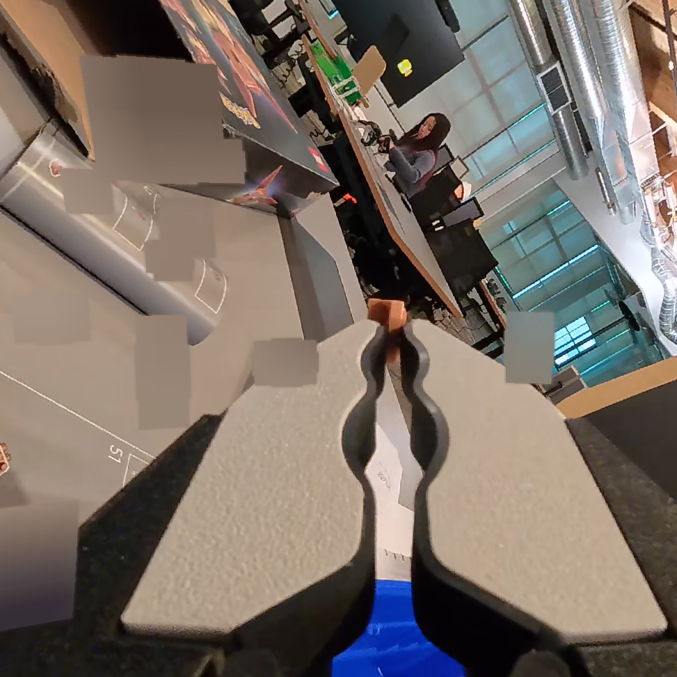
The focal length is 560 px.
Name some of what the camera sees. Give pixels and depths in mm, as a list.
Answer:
- seated person (418,152): 3080 mm
- small brown brick (387,314): 132 mm

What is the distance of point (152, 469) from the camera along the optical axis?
0.284 ft

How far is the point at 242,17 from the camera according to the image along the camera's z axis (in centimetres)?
401.7

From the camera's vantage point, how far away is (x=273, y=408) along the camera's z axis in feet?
0.322

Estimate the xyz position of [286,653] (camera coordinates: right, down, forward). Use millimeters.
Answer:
(-6, 39, 67)

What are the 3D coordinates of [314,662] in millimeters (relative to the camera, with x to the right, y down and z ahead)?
(-3, 44, 74)

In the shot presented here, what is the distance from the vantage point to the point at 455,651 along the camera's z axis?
7.1 cm

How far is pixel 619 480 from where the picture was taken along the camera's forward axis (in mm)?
79

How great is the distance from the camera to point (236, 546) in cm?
7.3

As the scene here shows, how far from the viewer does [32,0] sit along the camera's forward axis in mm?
460

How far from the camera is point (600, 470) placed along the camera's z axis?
81mm
